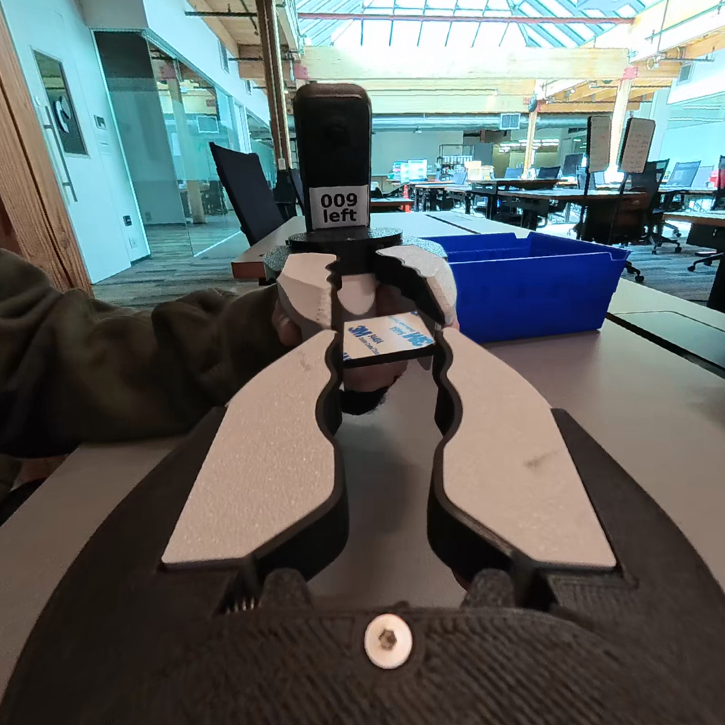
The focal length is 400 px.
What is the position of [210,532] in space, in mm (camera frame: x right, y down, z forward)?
(-25, 28, 69)

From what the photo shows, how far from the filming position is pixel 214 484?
7.7cm

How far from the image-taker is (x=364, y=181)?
259 mm

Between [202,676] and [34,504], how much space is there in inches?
11.66

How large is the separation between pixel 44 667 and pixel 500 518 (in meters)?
0.066

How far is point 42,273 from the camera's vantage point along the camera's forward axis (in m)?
0.358

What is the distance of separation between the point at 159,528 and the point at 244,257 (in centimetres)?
83.5

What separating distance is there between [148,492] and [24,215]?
891 mm

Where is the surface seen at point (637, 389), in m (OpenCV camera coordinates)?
(0.262, 0.025, 0.364)

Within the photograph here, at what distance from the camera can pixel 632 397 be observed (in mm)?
350

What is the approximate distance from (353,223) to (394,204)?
9.541 feet

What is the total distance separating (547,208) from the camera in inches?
130.48

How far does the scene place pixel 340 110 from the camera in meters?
0.228

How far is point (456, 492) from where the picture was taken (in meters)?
0.073

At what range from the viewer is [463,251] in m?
0.634

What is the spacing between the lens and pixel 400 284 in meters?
0.194

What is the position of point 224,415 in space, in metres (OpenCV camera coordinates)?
(-0.030, 0.012, 0.093)
